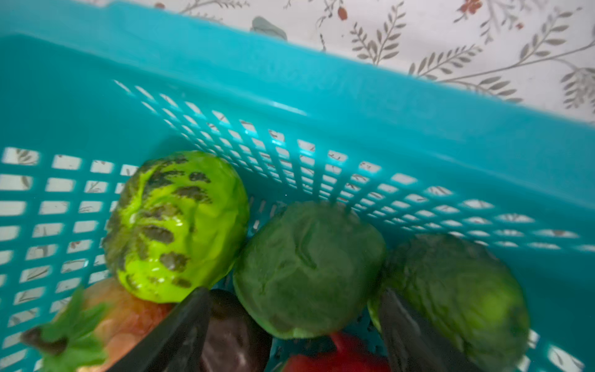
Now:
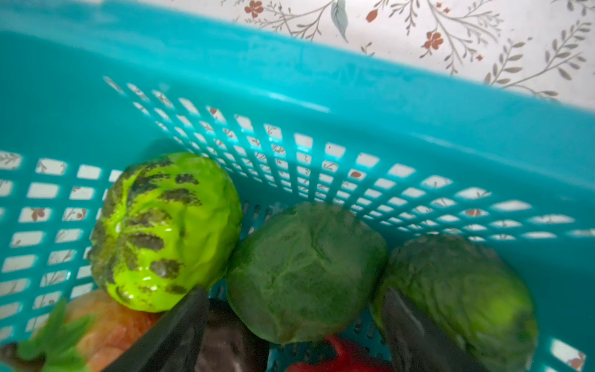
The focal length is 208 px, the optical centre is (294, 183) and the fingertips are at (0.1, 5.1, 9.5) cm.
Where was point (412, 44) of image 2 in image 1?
[445, 8]
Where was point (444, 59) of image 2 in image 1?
[480, 25]
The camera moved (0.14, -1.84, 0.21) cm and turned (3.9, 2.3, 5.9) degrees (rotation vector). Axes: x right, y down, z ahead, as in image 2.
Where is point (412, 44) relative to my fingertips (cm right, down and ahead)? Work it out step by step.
In image 1: (445, 8)
Lens distortion: small
Corrected for the turn = (445, 8) rotated by (-3.9, -2.3, -5.9) degrees = (409, 22)
Disparity in y = 22 − 44 = -22 px
Pixels from centre = 22 − 183 = -161 px
Depth = (focal length × move down − pixels from centre × move ahead) ÷ disparity = (208 × (-1.84) − (-161) × 0.21) ÷ (-22) = (-382.72 − (-33.81)) ÷ (-22) = -348.91 ÷ (-22) = 15.9 cm
Right of the camera ≈ 9.0 cm
Down from the camera ≈ -9.9 cm
Offset = (right, down, depth) − fingertips = (9.0, -9.9, 15.9) − (0.1, 5.1, 9.5) = (8.9, -15.0, 6.4) cm
Would closing now pinch that exact spot? no
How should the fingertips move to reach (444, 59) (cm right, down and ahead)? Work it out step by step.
In image 1: (480, 25)
Lens distortion: small
Corrected for the turn = (480, 25) rotated by (-3.9, -2.3, -5.9) degrees = (442, 35)
Disparity in y = 35 − 59 = -24 px
Pixels from centre = 35 − 183 = -148 px
Depth = (focal length × move down − pixels from centre × move ahead) ÷ disparity = (208 × (-1.84) − (-148) × 0.21) ÷ (-24) = (-382.72 − (-31.08)) ÷ (-24) = -351.64 ÷ (-24) = 14.7 cm
Right of the camera ≈ 10.6 cm
Down from the camera ≈ -8.2 cm
Offset = (right, down, depth) − fingertips = (10.6, -8.2, 14.7) − (0.1, 5.1, 9.5) = (10.5, -13.3, 5.2) cm
Would closing now pinch that exact spot? no
